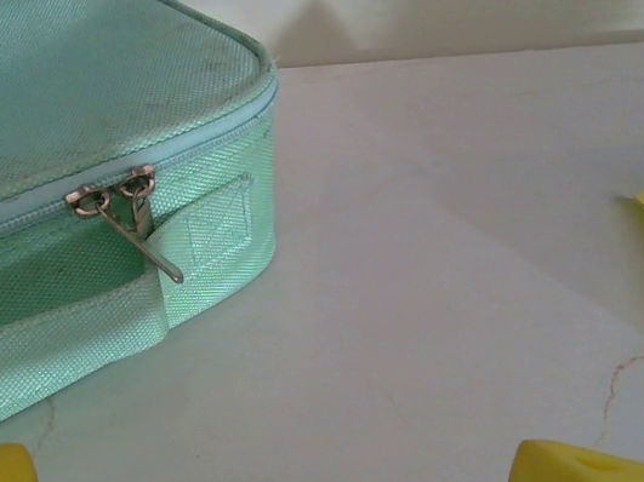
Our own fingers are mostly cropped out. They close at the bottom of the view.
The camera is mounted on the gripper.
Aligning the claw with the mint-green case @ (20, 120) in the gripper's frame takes 0.087 m left and 0.054 m up.
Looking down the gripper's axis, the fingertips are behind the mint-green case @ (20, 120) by 0.105 m.
